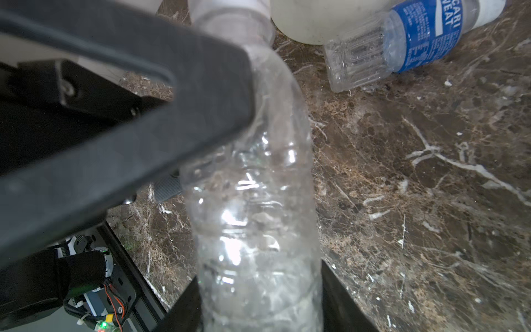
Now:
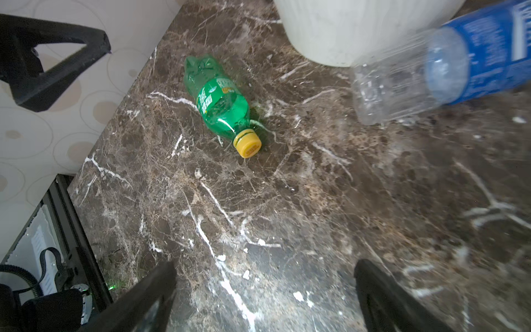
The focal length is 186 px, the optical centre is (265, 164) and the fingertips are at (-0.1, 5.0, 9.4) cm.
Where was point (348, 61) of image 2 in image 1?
[322, 40]
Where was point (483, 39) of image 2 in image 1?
[415, 19]
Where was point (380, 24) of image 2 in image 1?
[344, 7]
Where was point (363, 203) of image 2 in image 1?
[335, 155]
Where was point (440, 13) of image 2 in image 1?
out of view
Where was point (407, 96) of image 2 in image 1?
[364, 66]
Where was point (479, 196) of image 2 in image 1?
[418, 142]
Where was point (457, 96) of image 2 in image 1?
[400, 66]
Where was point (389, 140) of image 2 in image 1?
[355, 104]
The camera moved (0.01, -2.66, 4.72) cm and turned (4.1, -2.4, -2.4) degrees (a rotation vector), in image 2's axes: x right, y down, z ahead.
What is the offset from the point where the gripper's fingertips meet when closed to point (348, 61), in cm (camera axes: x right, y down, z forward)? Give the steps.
In image 1: (322, 40)
Lens distortion: small
Without the rotation = (322, 40) rotated by (-4.1, 2.4, 2.4) degrees = (333, 59)
Disparity in x = 333 - 348 = -15 px
Pixels from centre = 333 - 265 = 68 px
Depth = (focal length · move right - pixels from centre · move ahead) / disparity = (186 · 0.01 - 68 · 4.72) / (-15) = (1.86 - 320.96) / (-15) = -319.1 / (-15) = 21.3 cm
Right of the camera ≈ 9.5 cm
Down from the camera ≈ -11.0 cm
From the fingertips = (right, down, depth) - fingertips = (9.5, -11.0, 21.3) - (-0.1, 5.0, 9.4) = (9.6, -16.0, 11.9) cm
Between the fingers? no
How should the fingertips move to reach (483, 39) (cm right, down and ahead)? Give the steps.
In image 1: (415, 19)
Lens distortion: small
Without the rotation = (415, 19) rotated by (-4.1, 2.4, 2.4) degrees = (426, 41)
Disparity in x = 426 - 483 = -57 px
Pixels from centre = 426 - 265 = 161 px
Depth = (focal length · move right - pixels from centre · move ahead) / disparity = (186 · 0.01 - 161 · 4.72) / (-57) = (1.86 - 759.92) / (-57) = -758.06 / (-57) = 13.3 cm
Right of the camera ≈ 15.6 cm
Down from the camera ≈ -8.4 cm
From the fingertips = (right, down, depth) - fingertips = (15.6, -8.4, 13.3) - (-0.1, 5.0, 9.4) = (15.7, -13.4, 3.9) cm
Between the fingers? no
